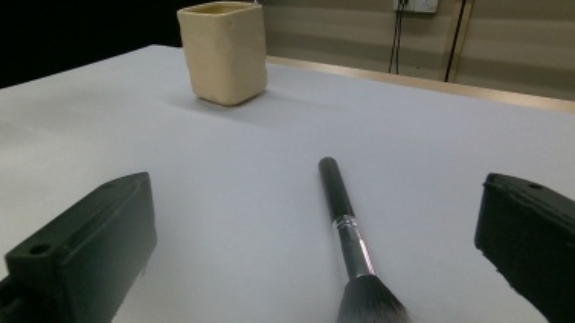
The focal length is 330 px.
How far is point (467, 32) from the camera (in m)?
1.326
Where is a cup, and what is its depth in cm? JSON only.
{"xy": [221, 25], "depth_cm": 35.3}
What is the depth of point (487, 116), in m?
0.363
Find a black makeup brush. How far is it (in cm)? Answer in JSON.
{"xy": [374, 322], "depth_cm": 14.8}
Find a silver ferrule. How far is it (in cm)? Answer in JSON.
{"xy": [357, 262], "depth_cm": 18.3}
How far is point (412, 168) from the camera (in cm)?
28.7
